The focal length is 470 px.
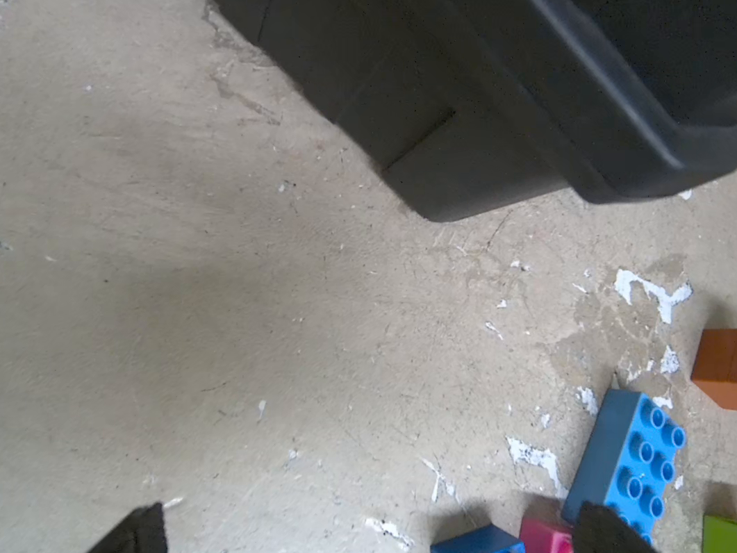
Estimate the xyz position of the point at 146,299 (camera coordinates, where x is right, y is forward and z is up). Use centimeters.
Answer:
(-7.4, 15.8, -0.7)

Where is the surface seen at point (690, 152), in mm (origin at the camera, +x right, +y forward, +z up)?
(69, 98, 25)

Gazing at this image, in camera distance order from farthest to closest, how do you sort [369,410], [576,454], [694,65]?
[576,454] → [369,410] → [694,65]

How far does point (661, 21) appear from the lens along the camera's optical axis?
0.084 m

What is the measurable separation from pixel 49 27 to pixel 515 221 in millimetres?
197

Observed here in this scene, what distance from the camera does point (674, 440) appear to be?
0.724 feet

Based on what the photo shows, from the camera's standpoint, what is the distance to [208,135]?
0.172 meters

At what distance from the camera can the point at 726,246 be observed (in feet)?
0.943

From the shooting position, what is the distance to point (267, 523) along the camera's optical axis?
16.5 centimetres

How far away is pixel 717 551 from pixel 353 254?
240 mm

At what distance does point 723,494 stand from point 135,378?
12.05 inches

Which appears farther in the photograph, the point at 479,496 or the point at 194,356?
the point at 479,496

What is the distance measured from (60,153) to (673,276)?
0.299 m

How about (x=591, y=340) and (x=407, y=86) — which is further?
(x=591, y=340)

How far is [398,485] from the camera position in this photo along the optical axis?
185 millimetres

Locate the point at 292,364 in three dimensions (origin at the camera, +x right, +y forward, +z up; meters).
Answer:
(-0.028, 0.174, -0.030)

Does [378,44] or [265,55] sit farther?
[265,55]

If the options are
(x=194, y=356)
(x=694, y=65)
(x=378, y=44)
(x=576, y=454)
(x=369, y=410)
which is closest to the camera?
(x=694, y=65)

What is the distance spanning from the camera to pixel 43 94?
0.503 ft

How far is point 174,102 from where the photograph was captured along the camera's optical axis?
16.9cm

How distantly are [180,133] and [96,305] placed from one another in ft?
0.205

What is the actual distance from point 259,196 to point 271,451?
8.8 cm

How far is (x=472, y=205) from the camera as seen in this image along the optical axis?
0.547ft
